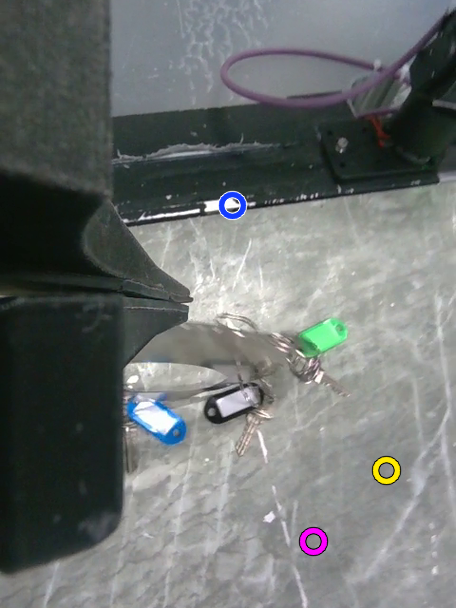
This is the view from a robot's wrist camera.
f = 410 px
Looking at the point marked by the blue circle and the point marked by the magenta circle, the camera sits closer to the point marked by the magenta circle.
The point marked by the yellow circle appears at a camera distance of 31.3 centimeters.
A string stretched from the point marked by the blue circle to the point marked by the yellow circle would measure 26.1 centimeters.
